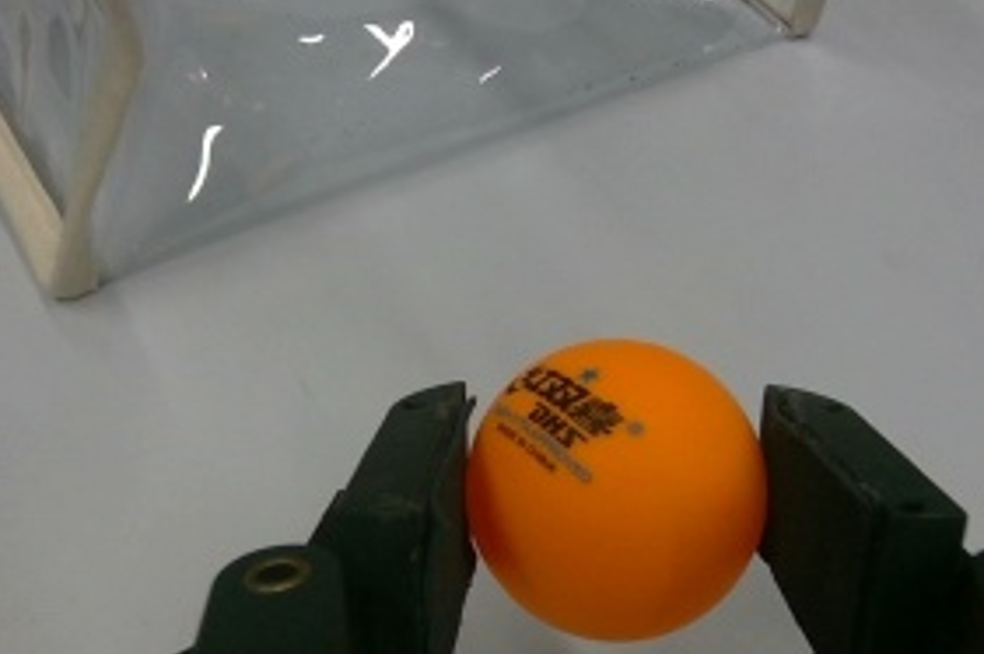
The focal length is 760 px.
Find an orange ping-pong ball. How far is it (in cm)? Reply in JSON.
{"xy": [618, 487], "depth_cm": 7.0}
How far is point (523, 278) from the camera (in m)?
0.195
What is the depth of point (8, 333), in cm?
17.1
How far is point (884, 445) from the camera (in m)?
0.079
